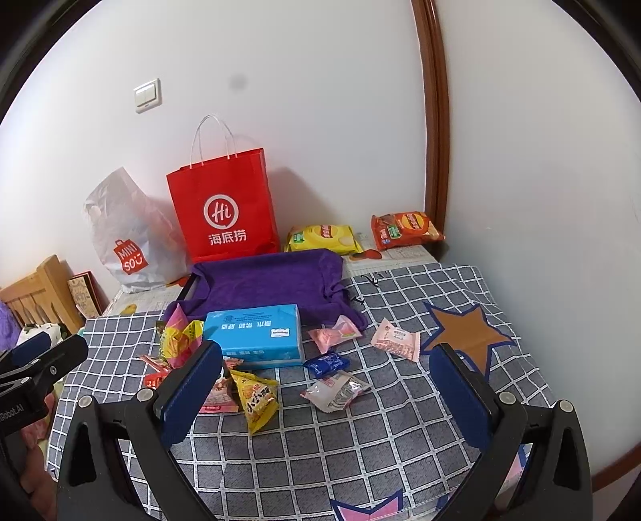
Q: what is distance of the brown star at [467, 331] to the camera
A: About 36.3 cm
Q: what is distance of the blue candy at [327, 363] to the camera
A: About 31.5 cm
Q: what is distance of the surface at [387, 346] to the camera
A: About 34.6 cm
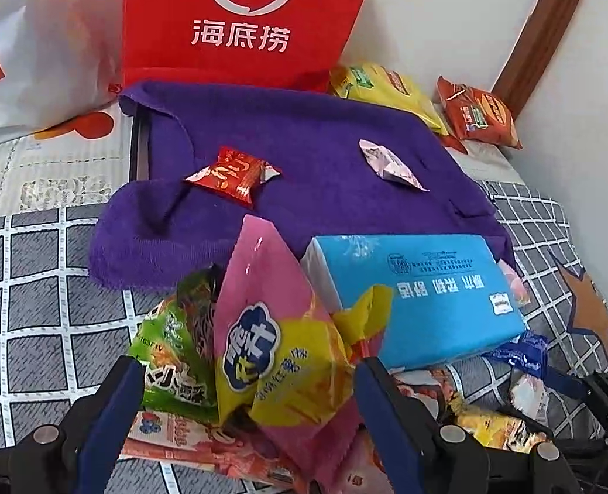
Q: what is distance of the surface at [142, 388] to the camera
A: About 9.4 cm
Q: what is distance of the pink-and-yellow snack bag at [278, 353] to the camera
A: About 13.2 cm
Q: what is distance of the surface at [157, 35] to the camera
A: About 27.3 cm
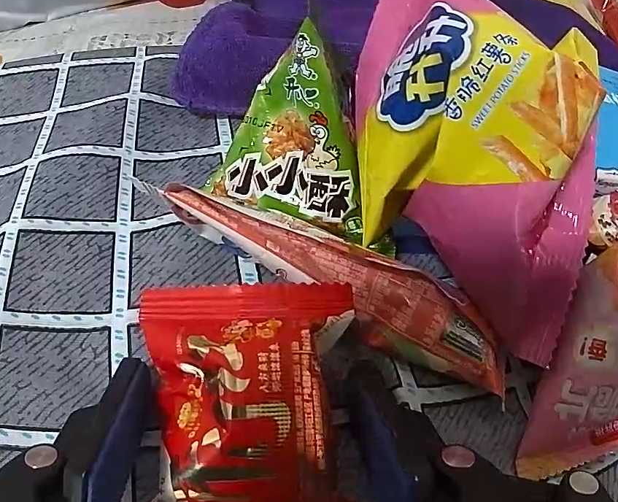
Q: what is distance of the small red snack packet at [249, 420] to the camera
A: About 9.0 cm
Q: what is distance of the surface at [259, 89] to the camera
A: About 14.4 cm
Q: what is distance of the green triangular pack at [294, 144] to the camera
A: About 14.0 cm
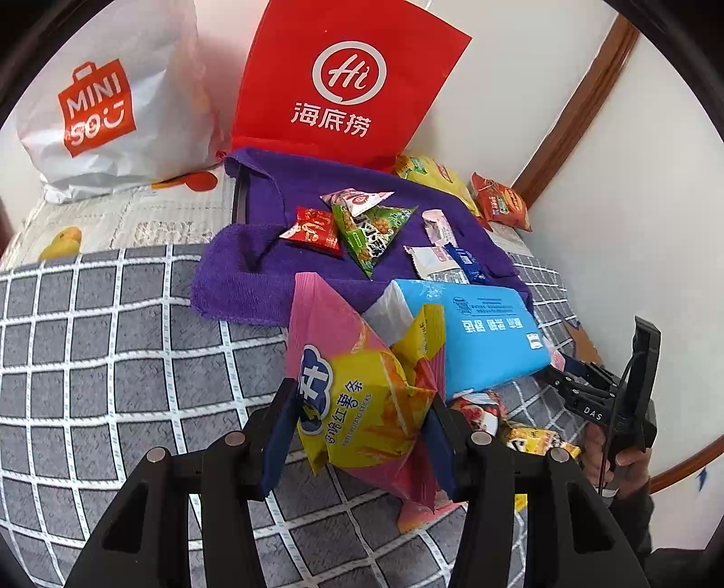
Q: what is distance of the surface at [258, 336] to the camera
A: About 18.0 cm
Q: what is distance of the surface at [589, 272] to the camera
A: About 48.9 cm
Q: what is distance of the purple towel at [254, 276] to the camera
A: About 16.3 cm
